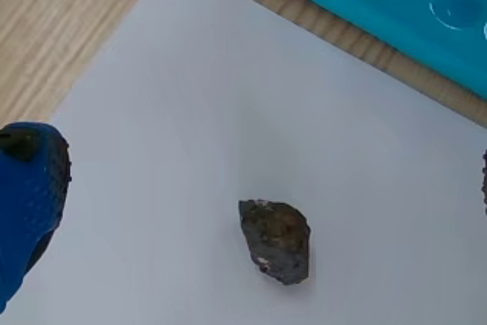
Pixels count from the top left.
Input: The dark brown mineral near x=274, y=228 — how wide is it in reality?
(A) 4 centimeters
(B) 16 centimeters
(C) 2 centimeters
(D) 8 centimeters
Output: (C) 2 centimeters
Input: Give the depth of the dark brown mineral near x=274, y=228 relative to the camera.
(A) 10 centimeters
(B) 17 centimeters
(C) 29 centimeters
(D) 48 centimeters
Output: (B) 17 centimeters
